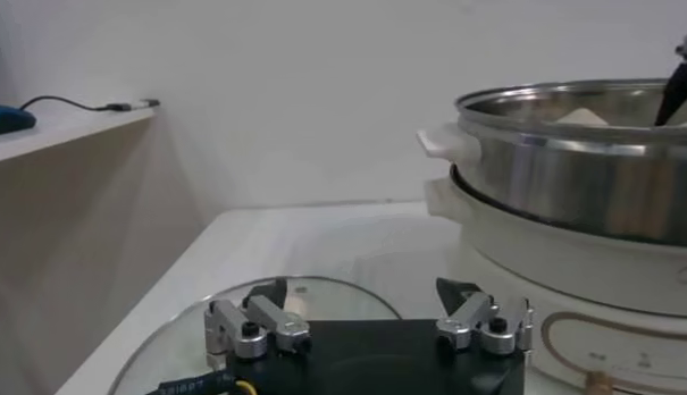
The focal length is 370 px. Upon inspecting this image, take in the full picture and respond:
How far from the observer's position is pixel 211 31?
62.0 cm

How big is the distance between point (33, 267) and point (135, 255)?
23.9cm

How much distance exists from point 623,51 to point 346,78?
1.470 ft

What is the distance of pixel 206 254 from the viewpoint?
22.48 inches

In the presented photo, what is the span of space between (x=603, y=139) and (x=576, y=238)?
0.071 meters

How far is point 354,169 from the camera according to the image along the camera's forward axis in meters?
0.693

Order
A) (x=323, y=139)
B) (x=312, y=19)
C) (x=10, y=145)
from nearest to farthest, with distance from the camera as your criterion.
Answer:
1. (x=10, y=145)
2. (x=312, y=19)
3. (x=323, y=139)

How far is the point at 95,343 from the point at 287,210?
1.979 ft

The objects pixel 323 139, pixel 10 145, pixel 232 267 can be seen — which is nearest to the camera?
pixel 10 145

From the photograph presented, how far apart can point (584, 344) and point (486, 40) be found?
1.600 feet

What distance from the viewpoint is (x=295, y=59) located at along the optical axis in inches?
24.74

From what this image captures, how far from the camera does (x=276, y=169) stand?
2.300 ft

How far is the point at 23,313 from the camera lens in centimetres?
84.9

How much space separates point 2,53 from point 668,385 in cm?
99.5

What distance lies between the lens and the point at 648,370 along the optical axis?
26.3 cm

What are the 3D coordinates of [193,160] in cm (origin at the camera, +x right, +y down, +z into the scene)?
(-28.3, -7.0, 70.2)

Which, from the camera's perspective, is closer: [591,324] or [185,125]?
[591,324]

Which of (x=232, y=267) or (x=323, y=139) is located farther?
(x=323, y=139)

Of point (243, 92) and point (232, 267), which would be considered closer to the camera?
point (232, 267)

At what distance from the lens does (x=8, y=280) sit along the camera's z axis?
32.21 inches

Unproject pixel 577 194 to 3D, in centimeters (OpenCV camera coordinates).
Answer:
(15.7, -0.2, 24.8)

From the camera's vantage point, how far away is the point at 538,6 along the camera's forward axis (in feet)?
1.889

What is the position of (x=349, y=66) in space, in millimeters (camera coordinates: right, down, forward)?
(9, -220, 627)
